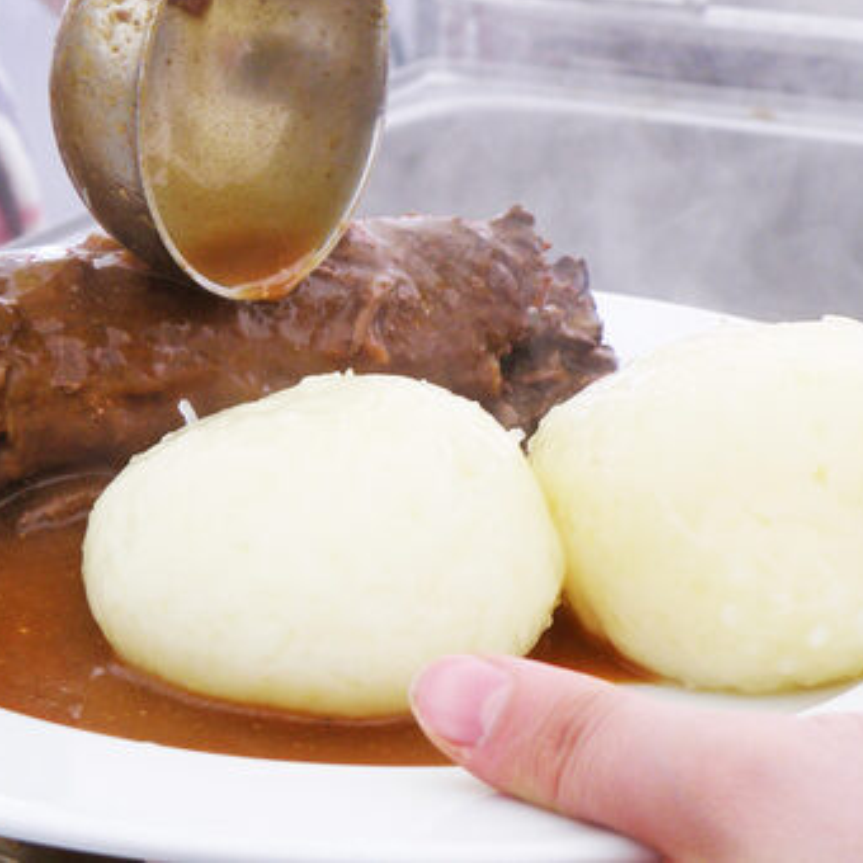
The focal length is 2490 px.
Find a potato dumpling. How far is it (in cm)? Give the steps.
Position in the image: (323, 549)
Endpoints: (85, 579), (546, 519)
Span in the image = sqrt((546 - 85)^2 + (579 - 519)^2) = 465 px
True span ≈ 7.0 cm
Distance from the camera = focal length * true span / span in the image = 2490 * 7.0 / 465 = 37.5 cm
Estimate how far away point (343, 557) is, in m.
0.368
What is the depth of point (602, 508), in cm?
38.6
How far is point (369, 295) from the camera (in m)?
0.442
